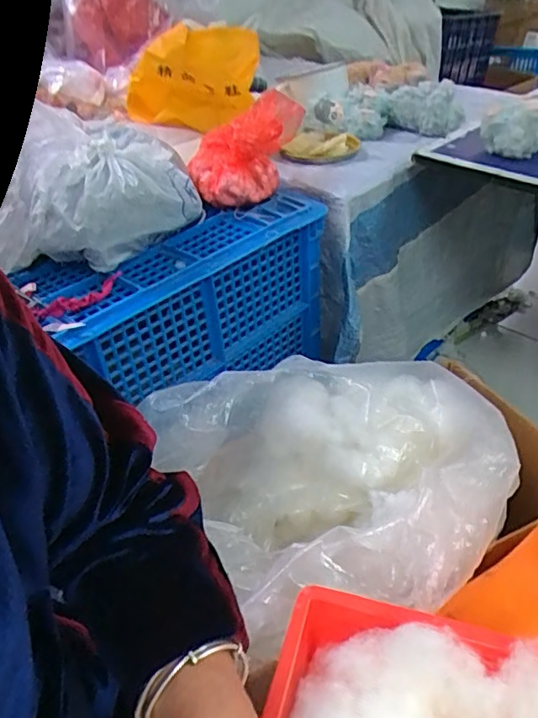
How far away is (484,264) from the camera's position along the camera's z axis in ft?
4.28

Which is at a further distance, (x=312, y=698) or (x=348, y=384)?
(x=348, y=384)

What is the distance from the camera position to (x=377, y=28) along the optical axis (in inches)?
56.50

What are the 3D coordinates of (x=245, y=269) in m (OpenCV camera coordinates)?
(-0.032, -0.118, 0.748)

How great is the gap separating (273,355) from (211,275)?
218 mm

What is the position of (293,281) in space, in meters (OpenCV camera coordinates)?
(0.036, -0.114, 0.832)

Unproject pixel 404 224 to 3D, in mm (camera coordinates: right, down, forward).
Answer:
(226, -224, 942)

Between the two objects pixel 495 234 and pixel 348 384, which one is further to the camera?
pixel 495 234

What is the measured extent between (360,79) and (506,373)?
72.7 centimetres

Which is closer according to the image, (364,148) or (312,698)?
(312,698)

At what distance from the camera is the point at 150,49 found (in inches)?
34.57

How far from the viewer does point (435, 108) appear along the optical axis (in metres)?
0.95

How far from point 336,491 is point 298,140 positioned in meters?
0.59

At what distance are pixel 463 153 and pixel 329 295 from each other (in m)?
0.29

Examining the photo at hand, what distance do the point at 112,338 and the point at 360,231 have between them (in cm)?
43.1

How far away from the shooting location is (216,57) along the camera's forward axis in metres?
0.84

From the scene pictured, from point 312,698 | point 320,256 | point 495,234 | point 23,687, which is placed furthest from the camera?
point 495,234

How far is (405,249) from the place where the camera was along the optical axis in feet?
3.20

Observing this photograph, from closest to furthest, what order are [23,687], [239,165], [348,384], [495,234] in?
[23,687], [348,384], [239,165], [495,234]

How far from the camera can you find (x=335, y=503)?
68.3 centimetres

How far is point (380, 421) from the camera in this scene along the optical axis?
691 millimetres

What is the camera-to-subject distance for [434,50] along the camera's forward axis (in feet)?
4.82

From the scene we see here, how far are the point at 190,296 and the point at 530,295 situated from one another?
1.11m
